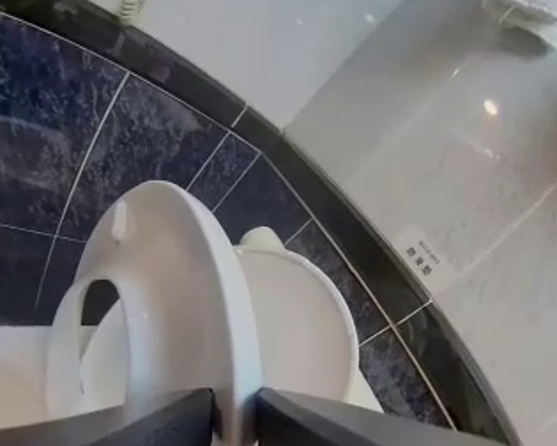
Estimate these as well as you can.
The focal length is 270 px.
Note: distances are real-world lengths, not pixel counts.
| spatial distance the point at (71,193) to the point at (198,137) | 29 cm |
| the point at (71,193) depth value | 45 cm |
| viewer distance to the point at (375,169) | 45 cm |
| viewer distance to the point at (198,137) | 53 cm |
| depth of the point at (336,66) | 56 cm |
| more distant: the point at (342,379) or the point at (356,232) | the point at (356,232) |
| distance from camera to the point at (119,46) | 34 cm |
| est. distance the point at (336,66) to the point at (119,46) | 43 cm |
